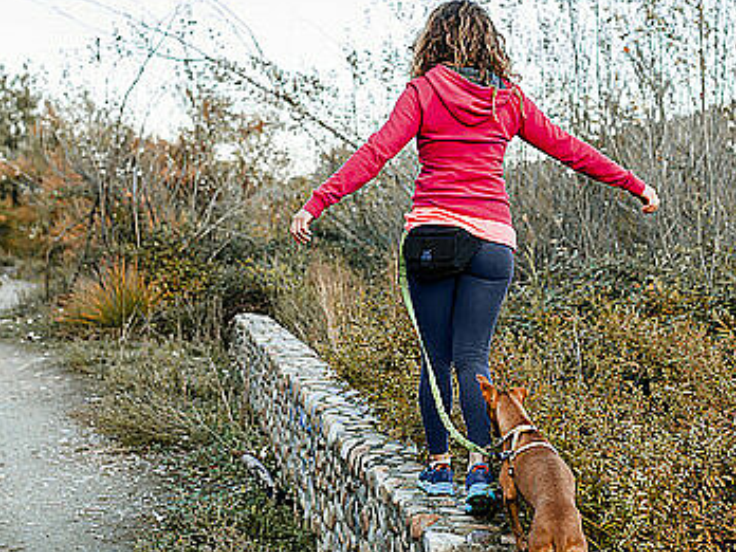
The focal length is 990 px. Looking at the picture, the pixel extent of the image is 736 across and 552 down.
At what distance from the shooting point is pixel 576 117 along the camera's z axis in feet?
20.0

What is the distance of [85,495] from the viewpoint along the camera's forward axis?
19.5 ft

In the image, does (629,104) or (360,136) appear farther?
(360,136)

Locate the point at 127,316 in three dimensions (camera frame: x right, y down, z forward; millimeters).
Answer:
(-2355, 393, 10017)

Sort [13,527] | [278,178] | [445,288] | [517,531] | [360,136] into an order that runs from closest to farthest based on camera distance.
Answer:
[517,531] < [445,288] < [13,527] < [360,136] < [278,178]

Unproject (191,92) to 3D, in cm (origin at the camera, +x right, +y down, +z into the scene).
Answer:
(-186, -195, 1065)

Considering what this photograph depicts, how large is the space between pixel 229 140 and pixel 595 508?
9422 mm

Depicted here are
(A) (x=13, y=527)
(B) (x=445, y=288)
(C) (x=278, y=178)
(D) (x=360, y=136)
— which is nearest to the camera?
(B) (x=445, y=288)

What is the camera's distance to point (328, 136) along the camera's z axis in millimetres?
8036

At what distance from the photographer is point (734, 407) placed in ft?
10.3

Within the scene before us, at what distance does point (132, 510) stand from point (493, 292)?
3.39m

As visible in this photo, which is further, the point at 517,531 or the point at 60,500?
the point at 60,500

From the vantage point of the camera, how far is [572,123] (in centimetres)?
611

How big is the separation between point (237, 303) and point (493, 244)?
7.42 meters

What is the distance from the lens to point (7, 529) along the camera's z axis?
541 centimetres

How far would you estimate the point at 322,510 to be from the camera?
4.58 metres

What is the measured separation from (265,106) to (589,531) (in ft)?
20.3

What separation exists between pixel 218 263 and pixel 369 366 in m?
5.76

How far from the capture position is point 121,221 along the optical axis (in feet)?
37.1

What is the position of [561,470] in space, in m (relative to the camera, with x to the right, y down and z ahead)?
(0.46, 0.46, 2.33)

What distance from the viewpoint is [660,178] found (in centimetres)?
547

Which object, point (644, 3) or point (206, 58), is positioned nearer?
point (644, 3)

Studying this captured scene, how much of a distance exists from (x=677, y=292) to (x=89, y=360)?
20.3 feet
